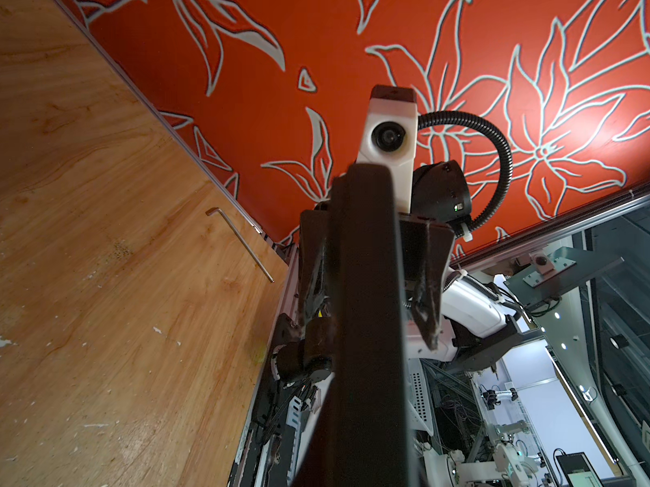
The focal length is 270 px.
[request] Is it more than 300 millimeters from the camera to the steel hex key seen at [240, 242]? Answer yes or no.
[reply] Yes
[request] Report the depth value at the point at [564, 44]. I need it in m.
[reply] 0.445
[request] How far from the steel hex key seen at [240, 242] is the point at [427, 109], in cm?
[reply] 46.4
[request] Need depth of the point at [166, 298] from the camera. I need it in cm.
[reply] 41.2
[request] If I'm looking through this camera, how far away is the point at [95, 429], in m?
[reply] 0.302
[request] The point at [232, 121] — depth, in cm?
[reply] 59.9
